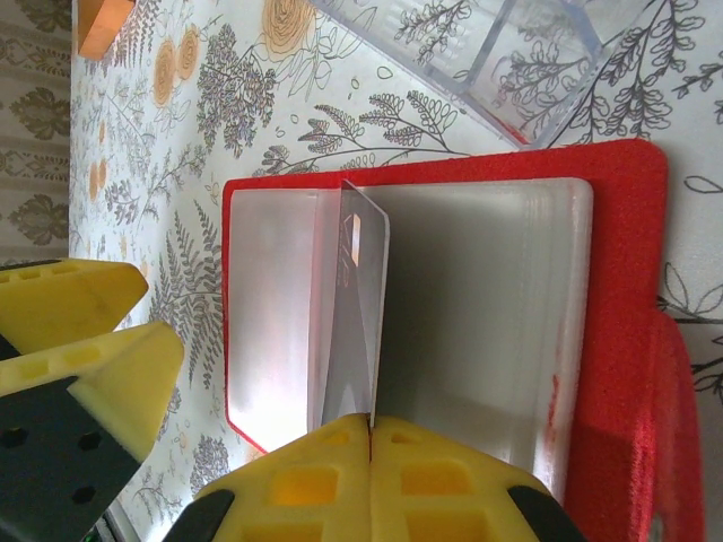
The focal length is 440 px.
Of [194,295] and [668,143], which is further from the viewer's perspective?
[194,295]

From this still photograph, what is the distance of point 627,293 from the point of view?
7.8cm

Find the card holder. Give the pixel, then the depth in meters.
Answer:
[627,294], 0.078 meters

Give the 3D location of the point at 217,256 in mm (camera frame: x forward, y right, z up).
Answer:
(214, -72, 7)

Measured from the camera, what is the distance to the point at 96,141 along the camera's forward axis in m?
0.42

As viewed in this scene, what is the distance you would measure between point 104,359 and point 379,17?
128 mm

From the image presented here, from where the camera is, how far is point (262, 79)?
0.595 ft

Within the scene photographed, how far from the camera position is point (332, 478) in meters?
0.07

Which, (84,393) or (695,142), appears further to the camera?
(84,393)

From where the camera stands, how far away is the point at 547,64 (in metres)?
0.09

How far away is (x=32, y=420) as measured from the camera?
4.36 inches

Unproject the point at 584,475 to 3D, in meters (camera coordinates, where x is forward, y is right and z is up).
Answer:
(0.083, 0.042, -0.039)

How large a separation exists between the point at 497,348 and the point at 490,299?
10 millimetres

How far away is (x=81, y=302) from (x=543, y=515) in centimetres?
19.7

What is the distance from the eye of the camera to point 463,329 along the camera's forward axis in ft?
0.33

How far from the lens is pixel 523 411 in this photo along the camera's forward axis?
0.09 meters

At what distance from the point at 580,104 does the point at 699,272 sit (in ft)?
0.13

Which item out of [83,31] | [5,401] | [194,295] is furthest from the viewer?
[83,31]
